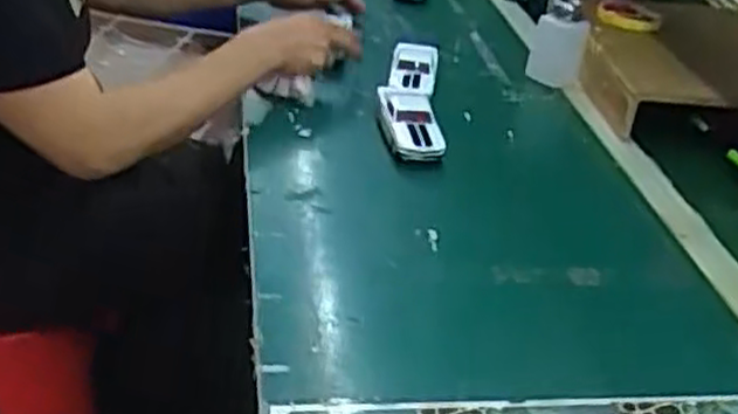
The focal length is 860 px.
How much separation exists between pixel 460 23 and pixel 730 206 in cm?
48.4

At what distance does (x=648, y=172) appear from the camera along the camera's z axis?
93.1cm

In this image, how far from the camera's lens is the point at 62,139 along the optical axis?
2.722 feet

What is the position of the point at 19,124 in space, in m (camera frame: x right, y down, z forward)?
(-0.325, -0.076, 0.818)

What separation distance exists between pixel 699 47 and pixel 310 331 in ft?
2.614

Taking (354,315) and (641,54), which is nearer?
(354,315)

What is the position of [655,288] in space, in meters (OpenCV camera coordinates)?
(0.242, 0.069, 0.711)

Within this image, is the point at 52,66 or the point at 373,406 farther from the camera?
the point at 52,66

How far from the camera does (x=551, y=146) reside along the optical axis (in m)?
0.925

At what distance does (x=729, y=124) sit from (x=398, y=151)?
381 millimetres

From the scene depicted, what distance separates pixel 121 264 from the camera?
1195 mm

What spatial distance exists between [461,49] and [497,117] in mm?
218

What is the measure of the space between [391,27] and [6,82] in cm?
67.1

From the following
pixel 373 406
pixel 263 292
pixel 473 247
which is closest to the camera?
pixel 373 406

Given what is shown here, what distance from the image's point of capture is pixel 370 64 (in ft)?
3.611

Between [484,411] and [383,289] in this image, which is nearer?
[484,411]

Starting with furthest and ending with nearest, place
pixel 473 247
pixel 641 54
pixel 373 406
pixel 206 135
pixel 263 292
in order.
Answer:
pixel 206 135
pixel 641 54
pixel 473 247
pixel 263 292
pixel 373 406

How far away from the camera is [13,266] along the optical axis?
1030 millimetres

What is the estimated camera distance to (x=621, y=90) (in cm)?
93.1

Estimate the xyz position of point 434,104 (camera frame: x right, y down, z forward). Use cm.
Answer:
(7.4, -11.5, 96.6)

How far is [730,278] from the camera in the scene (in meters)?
0.779

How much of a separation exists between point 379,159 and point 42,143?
0.330 m

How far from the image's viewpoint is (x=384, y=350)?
2.354ft
